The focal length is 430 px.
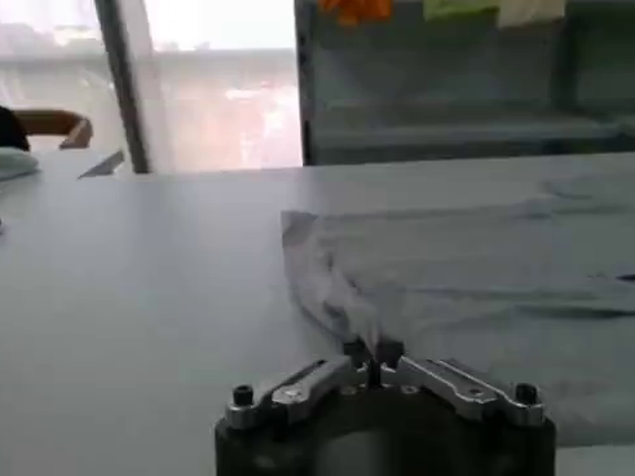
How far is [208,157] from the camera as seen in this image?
72.53 inches

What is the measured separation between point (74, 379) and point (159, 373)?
51 millimetres

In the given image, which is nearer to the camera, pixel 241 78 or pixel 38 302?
pixel 38 302

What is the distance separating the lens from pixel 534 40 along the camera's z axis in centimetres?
146.0

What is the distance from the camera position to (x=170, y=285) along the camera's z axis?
0.365m

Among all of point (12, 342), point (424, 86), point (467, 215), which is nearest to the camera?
point (12, 342)

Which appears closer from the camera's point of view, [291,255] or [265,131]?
[291,255]

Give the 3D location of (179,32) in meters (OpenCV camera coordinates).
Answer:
(-0.522, -0.777, 1.656)

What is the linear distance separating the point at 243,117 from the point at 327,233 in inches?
57.30

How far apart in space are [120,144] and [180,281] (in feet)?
5.545

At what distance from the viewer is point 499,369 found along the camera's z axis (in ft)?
0.747

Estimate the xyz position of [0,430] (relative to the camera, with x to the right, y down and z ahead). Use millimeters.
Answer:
(-168, 102, 235)

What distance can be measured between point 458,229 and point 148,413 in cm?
31.5

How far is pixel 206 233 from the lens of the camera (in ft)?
1.508

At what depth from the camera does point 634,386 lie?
0.211 m

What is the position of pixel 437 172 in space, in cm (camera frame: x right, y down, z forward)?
(17.9, -9.7, 62.5)

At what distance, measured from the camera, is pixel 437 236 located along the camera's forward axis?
406 mm

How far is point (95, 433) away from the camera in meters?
0.228

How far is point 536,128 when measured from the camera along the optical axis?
3.951 feet

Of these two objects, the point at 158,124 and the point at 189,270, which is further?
the point at 158,124

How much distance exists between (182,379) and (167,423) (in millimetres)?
33

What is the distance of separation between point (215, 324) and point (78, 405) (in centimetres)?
9.5

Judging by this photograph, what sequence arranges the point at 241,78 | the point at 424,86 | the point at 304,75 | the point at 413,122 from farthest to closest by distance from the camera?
the point at 241,78 > the point at 424,86 > the point at 413,122 > the point at 304,75
